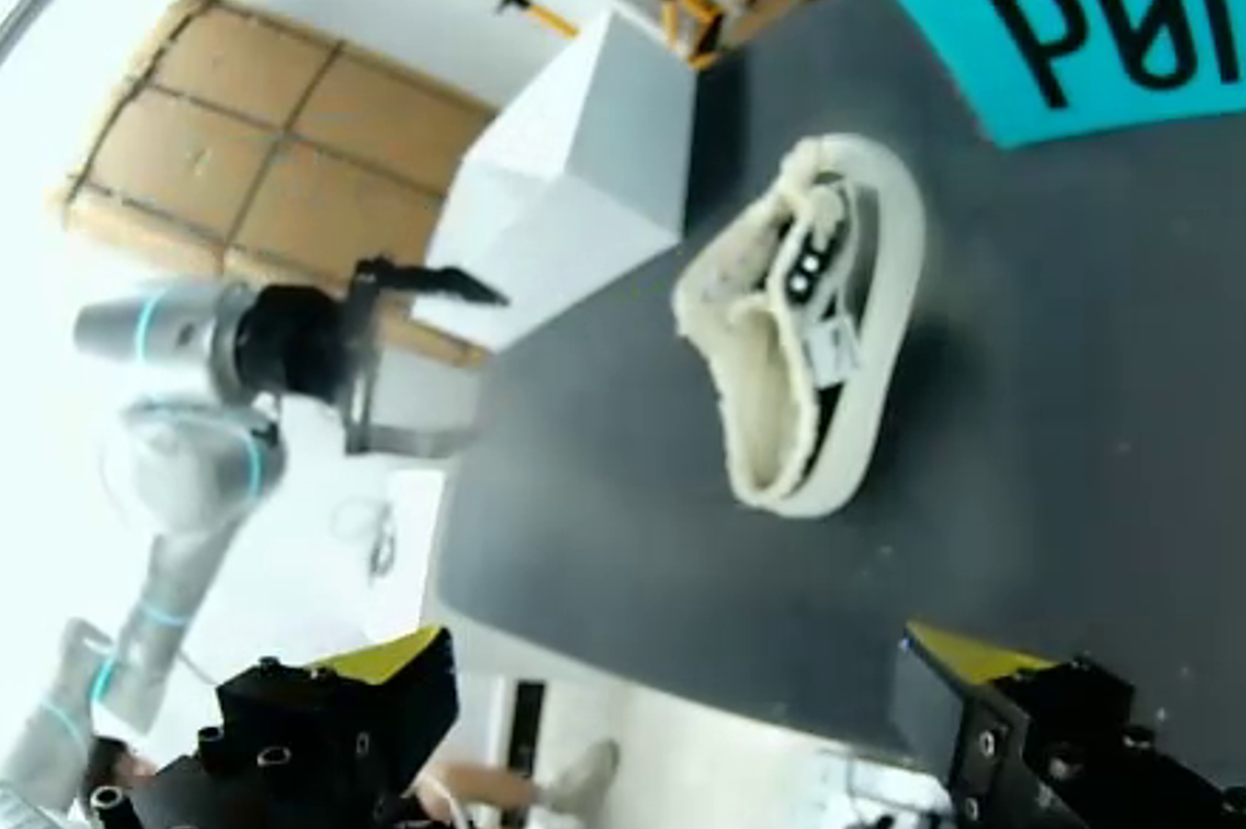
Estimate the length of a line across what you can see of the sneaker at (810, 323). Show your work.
Real span ≈ 14.1 cm
Opposite edges: (678, 287), (900, 348)
Span in pixels = √((900 - 678)² + (348 - 287)²) = 230 px
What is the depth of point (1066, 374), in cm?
26.6
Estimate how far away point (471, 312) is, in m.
0.721
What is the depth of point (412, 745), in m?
0.085
